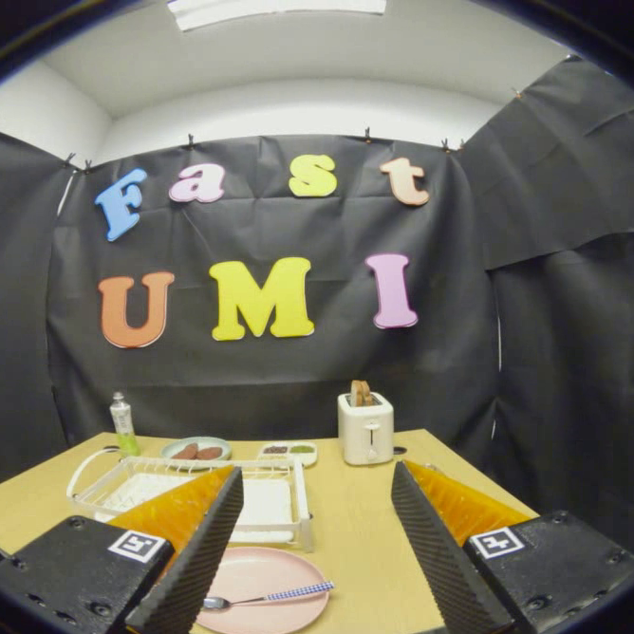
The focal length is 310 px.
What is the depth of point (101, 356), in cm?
90.7
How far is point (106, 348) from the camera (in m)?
0.91
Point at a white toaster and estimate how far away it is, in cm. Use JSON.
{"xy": [366, 420], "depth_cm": 68.9}
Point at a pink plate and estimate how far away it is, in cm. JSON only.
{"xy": [260, 570], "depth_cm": 30.9}
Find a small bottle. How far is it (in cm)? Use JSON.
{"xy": [121, 411], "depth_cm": 67.6}
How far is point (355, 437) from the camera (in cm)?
69.4
